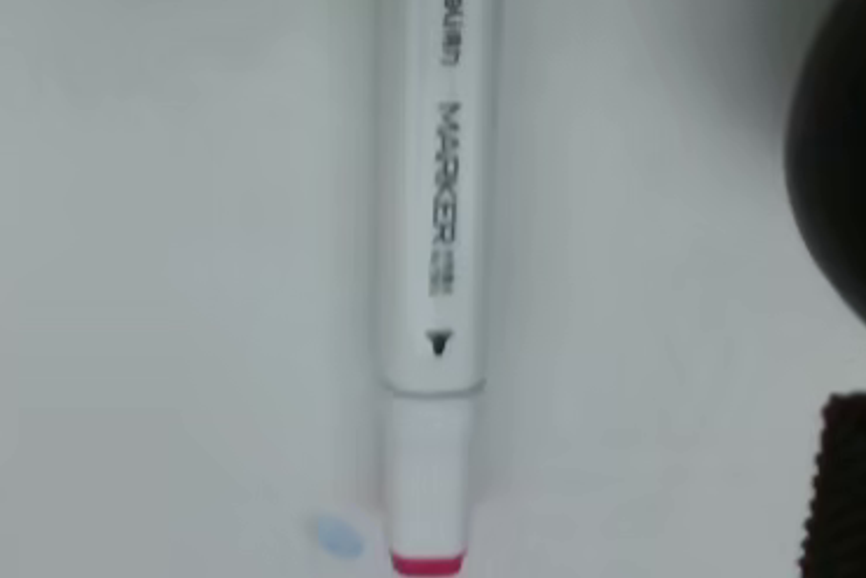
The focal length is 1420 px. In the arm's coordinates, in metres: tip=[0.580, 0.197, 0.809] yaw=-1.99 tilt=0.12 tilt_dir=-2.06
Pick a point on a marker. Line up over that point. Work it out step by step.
Marker: at (438, 69)
Going straight down, the gripper lands at: (289, 110)
Gap right in the image ≈ 0.019 m
Gap up in the image ≈ 0.009 m
Image right, in the arm's axes = (cos(yaw), sin(yaw)) = (cos(-1.99), sin(-1.99)) = (-0.407, -0.913)
Image up, in the arm's axes = (-sin(yaw), cos(yaw)) = (0.913, -0.407)
Move = gap right × image right + gap up × image up = 0.019 × (-0.407, -0.913) + 0.009 × (0.913, -0.407) = (0.000, -0.021) m
Target = tip + move = (0.580, 0.197) + (0.000, -0.021) = (0.580, 0.176) m
Length of the move = √(0.000² + (-0.021)²) = 0.021 m
Lined up to begin with (within 0.02 m)? 0.021 ≥ 0.02, so no
